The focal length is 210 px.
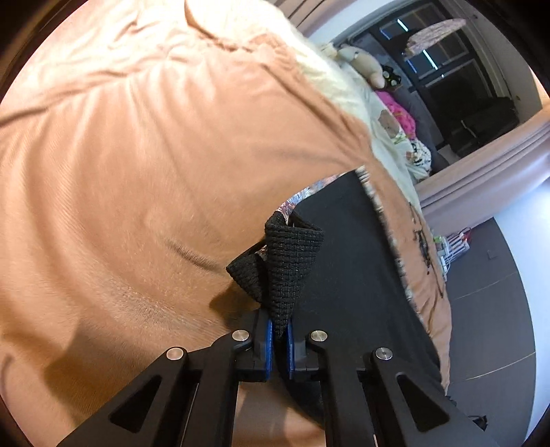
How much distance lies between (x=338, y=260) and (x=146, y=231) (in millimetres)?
162

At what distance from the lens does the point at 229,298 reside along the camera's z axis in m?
0.123

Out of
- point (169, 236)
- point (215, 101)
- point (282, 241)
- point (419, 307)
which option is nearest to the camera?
point (282, 241)

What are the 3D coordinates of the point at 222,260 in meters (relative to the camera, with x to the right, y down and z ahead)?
(-0.034, 0.015, 0.131)

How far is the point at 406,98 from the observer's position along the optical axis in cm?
104.6

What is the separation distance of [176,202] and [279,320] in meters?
0.096

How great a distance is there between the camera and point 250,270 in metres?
0.102

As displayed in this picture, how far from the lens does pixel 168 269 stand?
105 millimetres

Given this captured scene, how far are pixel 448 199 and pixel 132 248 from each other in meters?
1.686

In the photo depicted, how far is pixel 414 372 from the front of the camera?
4.9 cm

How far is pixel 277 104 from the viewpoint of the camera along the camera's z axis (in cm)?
27.3

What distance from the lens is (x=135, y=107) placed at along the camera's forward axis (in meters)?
0.122

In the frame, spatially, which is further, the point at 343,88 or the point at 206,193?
the point at 343,88

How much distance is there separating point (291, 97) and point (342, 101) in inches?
13.28

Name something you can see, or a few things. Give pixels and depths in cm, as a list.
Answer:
- peach blanket (138, 172): 11.1 cm

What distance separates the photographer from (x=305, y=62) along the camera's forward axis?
18.27 inches

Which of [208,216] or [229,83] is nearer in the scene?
[208,216]

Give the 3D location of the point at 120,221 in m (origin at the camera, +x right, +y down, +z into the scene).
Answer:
(-0.087, -0.009, 0.094)
